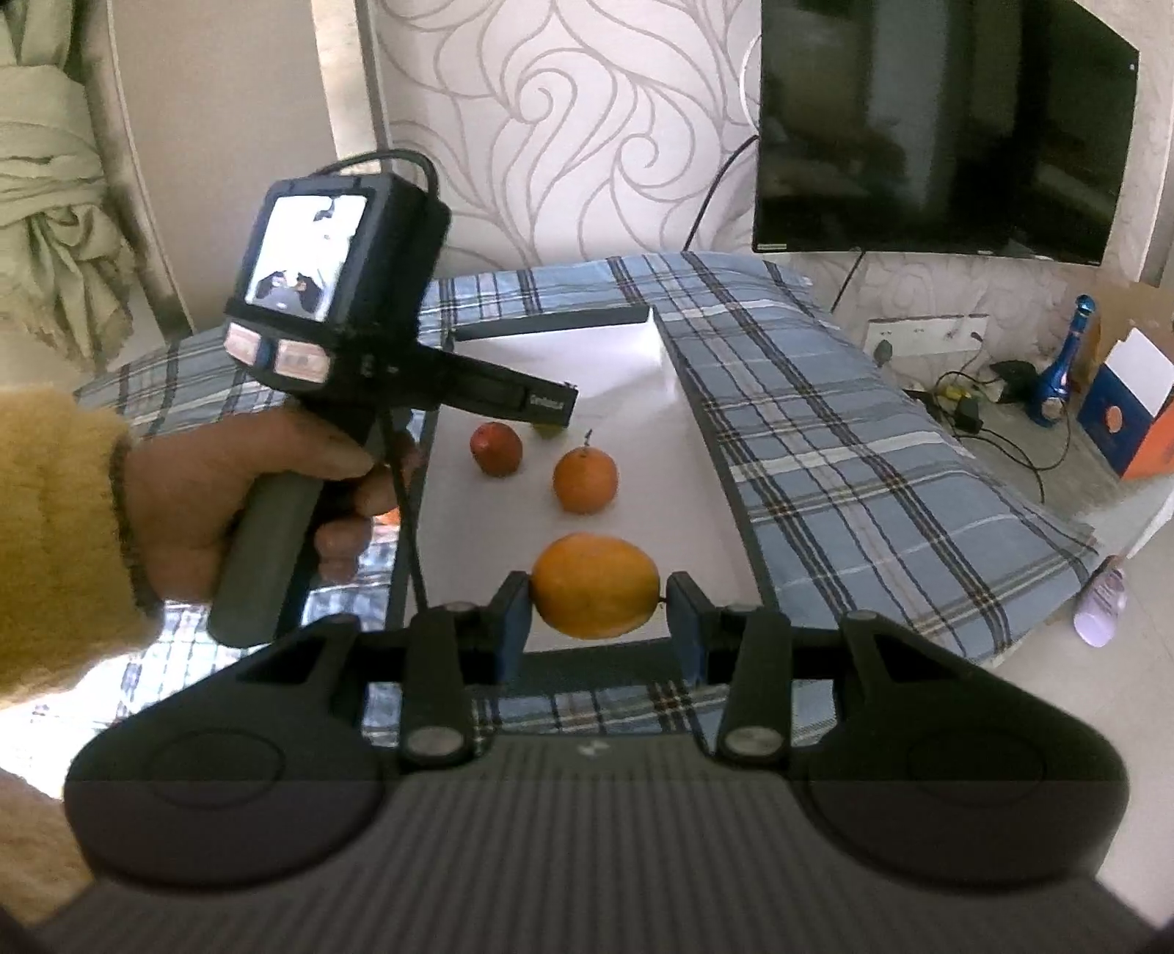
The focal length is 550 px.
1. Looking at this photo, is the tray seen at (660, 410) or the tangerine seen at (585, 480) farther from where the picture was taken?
The tray is further.
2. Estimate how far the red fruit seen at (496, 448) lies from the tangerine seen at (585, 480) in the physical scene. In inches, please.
Looks like 2.6 in.
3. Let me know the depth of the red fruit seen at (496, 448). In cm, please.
Around 33.5 cm.
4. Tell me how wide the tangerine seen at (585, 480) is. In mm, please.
38 mm, roughly.
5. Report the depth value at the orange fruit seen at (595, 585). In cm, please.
It's 13.2 cm away.
